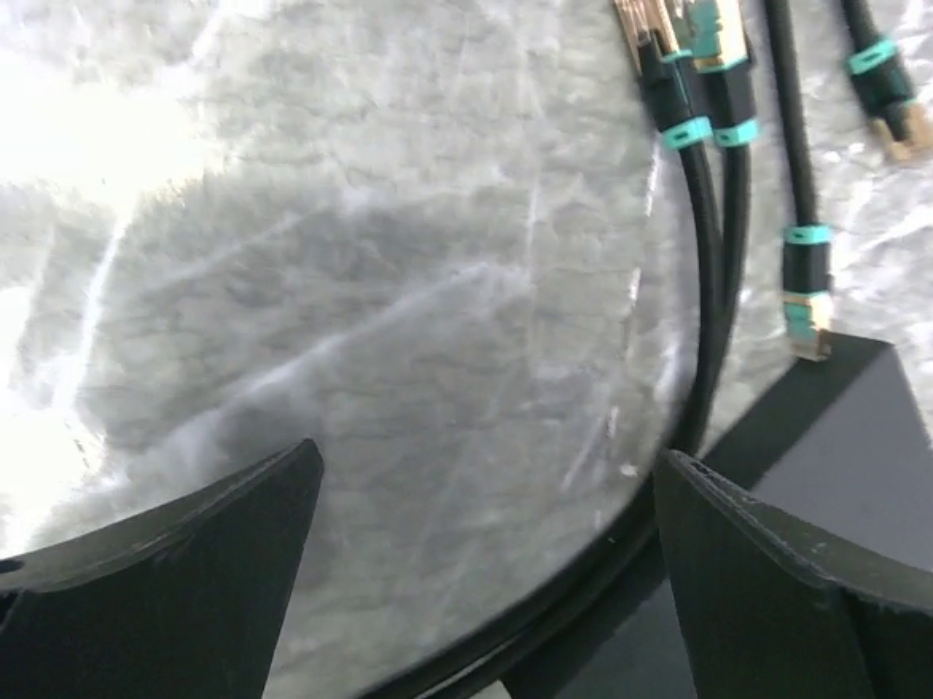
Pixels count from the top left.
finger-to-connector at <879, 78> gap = 17.0 cm.
